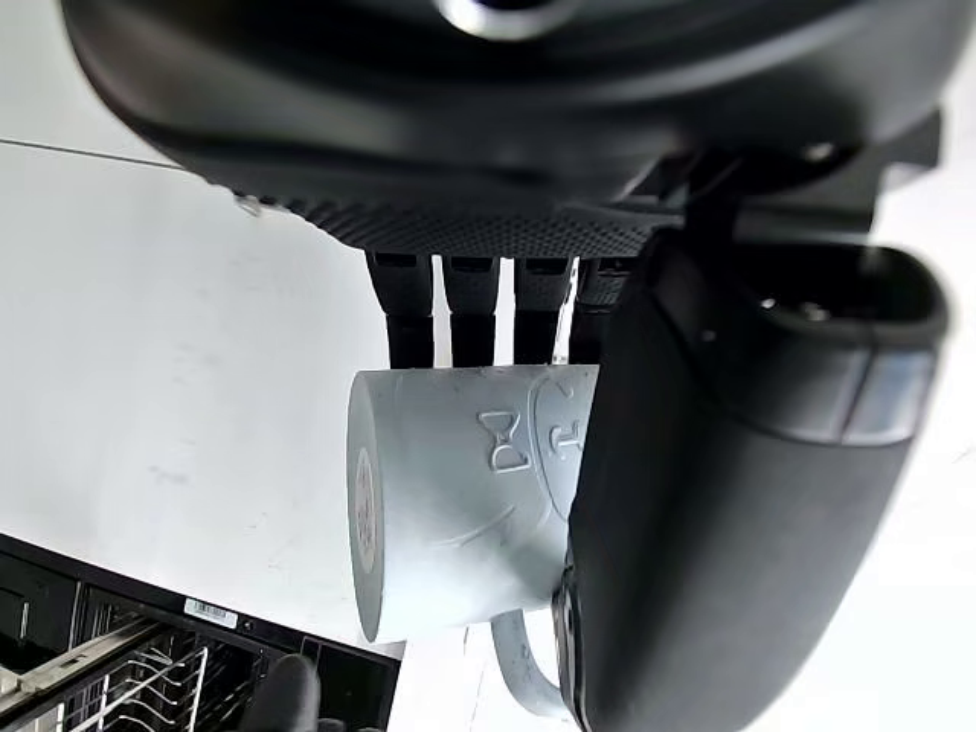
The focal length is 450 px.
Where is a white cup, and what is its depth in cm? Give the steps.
Location: (462, 456)
Endpoints: (472, 369), (472, 622)
Size in the image = 622 - 369 = 253 px
Actual size ≈ 6.3 cm
Distance = focal length * actual size / size in the image = 450 * 6.3 / 253 = 11.2 cm
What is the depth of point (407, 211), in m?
0.070
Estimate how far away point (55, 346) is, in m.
0.467
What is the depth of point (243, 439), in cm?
44.3
